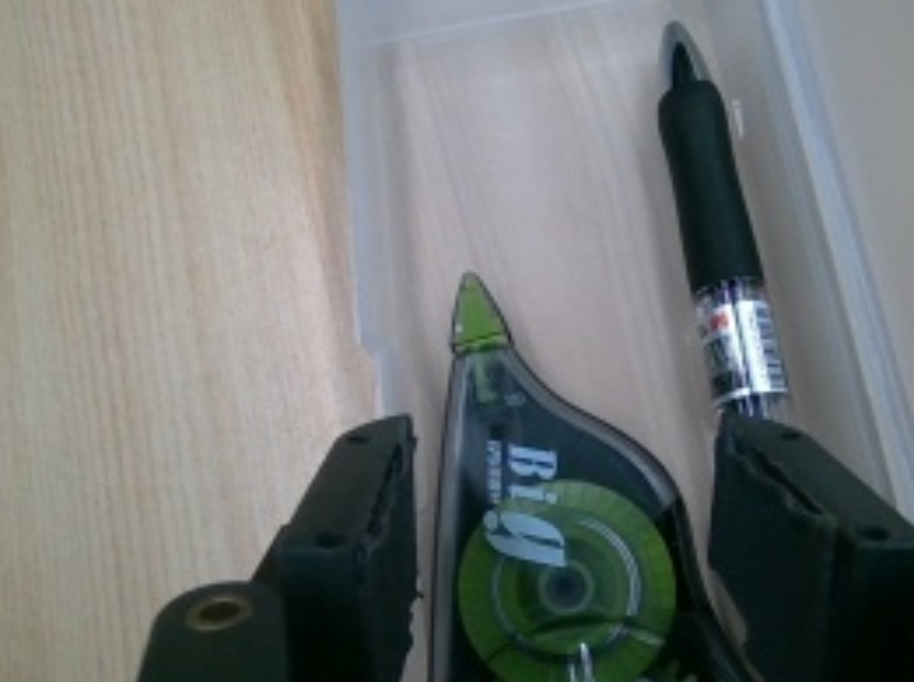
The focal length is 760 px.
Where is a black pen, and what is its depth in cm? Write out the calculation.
Location: (726, 271)
Opposite edges: (681, 230), (747, 216)
Apparent size = √((747 − 681)² + (230 − 216)²) = 67 px
Actual size ≈ 1.1 cm
Depth = focal length × actual size ÷ apparent size = 760 × 1.1 ÷ 67 = 12.5 cm
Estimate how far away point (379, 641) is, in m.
0.074
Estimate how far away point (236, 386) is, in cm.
13.7
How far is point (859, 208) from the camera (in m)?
0.133
